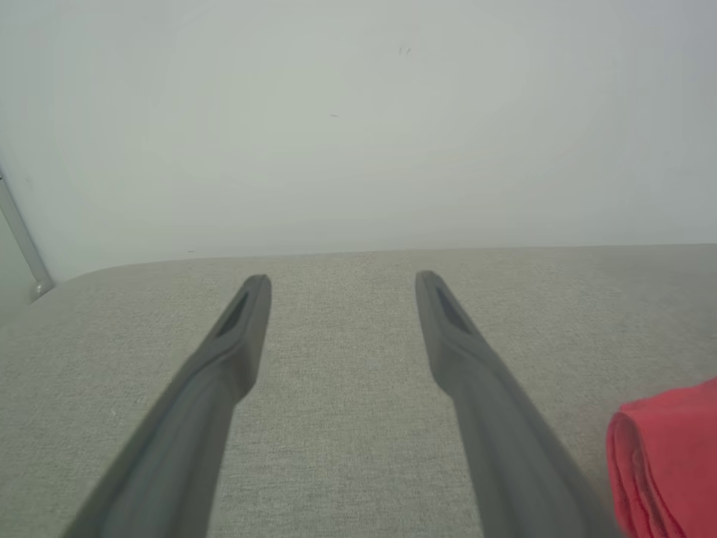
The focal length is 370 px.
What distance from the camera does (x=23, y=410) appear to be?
0.894 feet

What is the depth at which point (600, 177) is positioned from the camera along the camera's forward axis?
63.2 cm

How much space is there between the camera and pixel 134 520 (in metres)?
0.05

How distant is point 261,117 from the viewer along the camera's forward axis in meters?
0.56

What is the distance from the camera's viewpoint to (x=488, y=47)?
1.711 ft

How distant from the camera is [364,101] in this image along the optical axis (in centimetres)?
55.4

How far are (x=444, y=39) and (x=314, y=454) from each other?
0.55 metres

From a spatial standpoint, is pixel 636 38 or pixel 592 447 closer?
pixel 592 447

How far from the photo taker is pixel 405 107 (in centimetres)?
56.0

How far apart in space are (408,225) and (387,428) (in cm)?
45.3

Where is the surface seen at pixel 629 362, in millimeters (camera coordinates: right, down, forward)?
(226, 78, 298)

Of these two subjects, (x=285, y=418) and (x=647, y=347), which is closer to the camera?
(x=285, y=418)

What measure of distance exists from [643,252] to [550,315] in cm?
25.6

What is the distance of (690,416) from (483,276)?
263mm

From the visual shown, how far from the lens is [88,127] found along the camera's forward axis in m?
0.55

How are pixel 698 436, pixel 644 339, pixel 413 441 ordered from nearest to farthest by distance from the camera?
pixel 698 436 → pixel 413 441 → pixel 644 339

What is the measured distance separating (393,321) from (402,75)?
0.39 m

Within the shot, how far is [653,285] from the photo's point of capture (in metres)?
0.40

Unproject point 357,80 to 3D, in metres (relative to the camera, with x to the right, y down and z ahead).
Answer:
(-0.002, -0.284, 0.539)

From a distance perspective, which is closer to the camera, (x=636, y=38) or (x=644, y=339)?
(x=644, y=339)

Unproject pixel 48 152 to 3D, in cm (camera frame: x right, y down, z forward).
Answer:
(-50.2, -18.9, 57.0)

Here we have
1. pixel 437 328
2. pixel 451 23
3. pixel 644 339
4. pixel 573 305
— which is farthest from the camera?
pixel 451 23

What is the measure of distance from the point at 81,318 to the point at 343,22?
499mm
